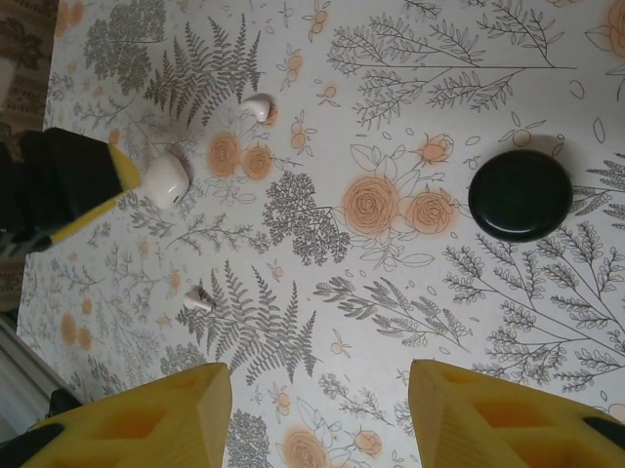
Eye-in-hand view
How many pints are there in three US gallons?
There are 24 US pints in three US gallons.
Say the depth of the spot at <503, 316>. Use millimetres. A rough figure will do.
roughly 215mm
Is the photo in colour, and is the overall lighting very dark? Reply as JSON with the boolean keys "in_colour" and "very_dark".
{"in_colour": true, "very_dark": false}
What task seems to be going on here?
It looks like small white objects, probably earbuds and their case, are about to be picked up from the patterned surface.
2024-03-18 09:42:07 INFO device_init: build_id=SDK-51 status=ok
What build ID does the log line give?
The build ID in the log line is SDK-51.
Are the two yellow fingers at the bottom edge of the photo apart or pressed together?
They are apart, with a wide gap between them.
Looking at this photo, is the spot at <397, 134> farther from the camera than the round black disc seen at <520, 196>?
yes
